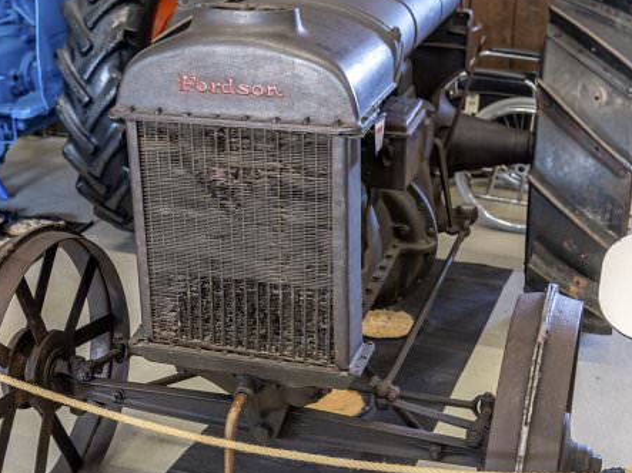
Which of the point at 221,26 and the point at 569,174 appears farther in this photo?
the point at 569,174

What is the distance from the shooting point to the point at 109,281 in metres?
2.99

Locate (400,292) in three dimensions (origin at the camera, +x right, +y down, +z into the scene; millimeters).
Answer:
(296, 199, 3778)

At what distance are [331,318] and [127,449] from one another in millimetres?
1039

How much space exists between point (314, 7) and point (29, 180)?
318 cm

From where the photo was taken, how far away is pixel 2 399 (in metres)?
2.62

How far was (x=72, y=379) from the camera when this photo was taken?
108 inches

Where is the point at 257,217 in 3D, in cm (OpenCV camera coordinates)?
(-13, -4, 235)

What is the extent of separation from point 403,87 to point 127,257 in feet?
4.90

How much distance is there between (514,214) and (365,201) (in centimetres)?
238

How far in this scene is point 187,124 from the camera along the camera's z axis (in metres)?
2.32

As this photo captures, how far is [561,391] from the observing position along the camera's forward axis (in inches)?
89.2

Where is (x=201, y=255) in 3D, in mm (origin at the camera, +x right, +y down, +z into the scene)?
(-261, 44, 2429)

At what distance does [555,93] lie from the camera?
3.60 metres

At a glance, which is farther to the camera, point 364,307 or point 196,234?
point 364,307

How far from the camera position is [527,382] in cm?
228

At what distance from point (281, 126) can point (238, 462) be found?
1167mm

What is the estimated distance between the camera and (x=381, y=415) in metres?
3.26

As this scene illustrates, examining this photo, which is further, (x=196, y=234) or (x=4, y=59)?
(x=4, y=59)

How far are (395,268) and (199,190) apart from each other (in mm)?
1339

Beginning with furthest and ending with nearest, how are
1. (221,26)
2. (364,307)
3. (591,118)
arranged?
(591,118) → (364,307) → (221,26)

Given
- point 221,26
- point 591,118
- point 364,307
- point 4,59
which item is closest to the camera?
point 221,26

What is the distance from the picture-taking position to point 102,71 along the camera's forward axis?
4.01 m
